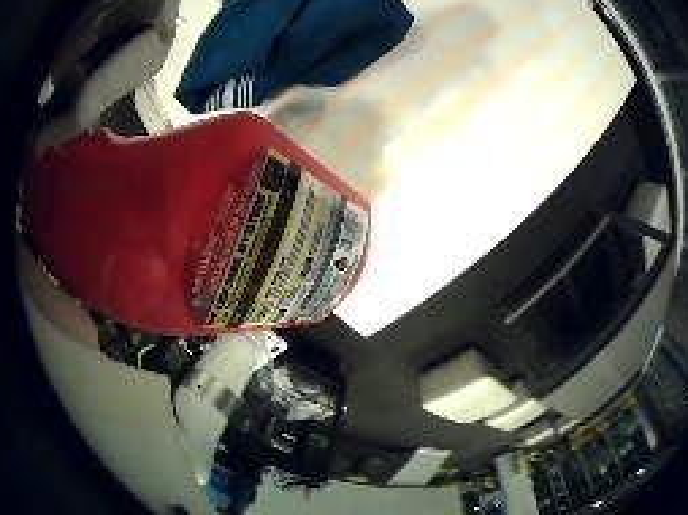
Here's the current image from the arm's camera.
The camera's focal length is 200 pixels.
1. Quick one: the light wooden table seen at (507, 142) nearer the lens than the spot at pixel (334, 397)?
Yes
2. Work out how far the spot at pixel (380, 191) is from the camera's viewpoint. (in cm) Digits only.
28.7
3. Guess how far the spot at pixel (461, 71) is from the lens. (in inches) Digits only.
7.2
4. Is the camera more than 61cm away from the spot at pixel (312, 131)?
No
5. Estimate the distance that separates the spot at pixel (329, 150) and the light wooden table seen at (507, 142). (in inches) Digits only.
11.0
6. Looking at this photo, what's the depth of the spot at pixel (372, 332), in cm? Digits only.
40.7
